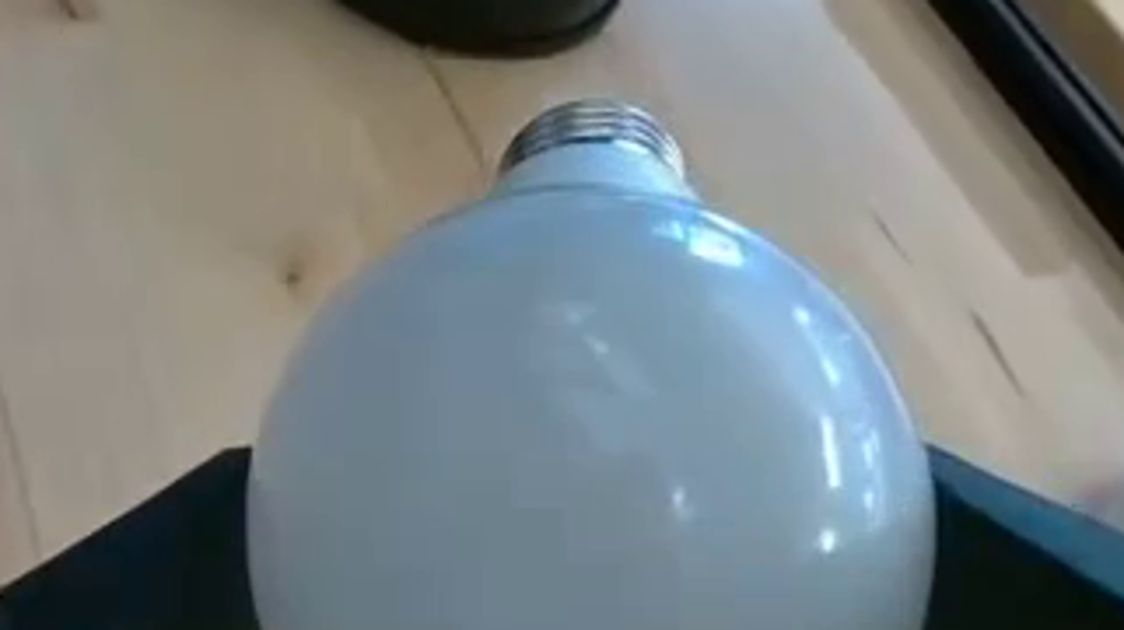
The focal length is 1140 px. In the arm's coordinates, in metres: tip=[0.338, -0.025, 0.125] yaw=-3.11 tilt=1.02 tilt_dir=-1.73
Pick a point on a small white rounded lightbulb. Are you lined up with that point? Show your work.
Small white rounded lightbulb: at (586, 537)
Going straight down, the gripper lands at: (585, 499)
Error right in the picture ≈ -0.008 m
Error up in the picture ≈ -0.014 m
Picture right, in the arm's axes = (cos(yaw), sin(yaw)) = (cos(-3.11), sin(-3.11)) = (-1.000, -0.032)
Picture up, in the arm's axes = (-sin(yaw), cos(yaw)) = (0.032, -1.000)
Move = error right · picture right + error up · picture up = -0.008 · (-1.000, -0.032) + (-0.014) · (0.032, -1.000) = (0.008, 0.014) m
New position = tip + move = (0.338, -0.025) + (0.008, 0.014) = (0.346, -0.011) m
Length of the move = √(0.008² + 0.014²) = 0.016 m
Lined up (within 0.02 m)? 0.016 < 0.02, so yes
